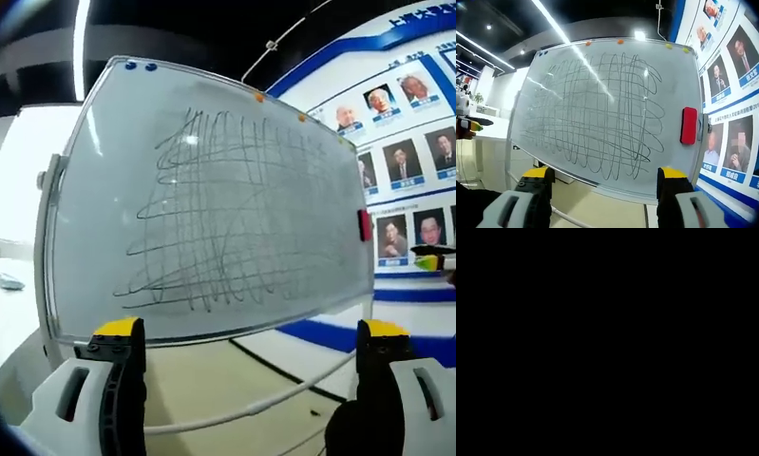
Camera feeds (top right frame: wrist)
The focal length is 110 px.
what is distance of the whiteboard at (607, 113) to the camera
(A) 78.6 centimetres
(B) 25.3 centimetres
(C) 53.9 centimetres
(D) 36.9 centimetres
D
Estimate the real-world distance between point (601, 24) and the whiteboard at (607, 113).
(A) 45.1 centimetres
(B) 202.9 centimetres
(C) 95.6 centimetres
B
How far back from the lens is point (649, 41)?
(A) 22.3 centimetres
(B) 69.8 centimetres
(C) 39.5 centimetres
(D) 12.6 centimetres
C
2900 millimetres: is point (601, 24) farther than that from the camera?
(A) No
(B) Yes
A
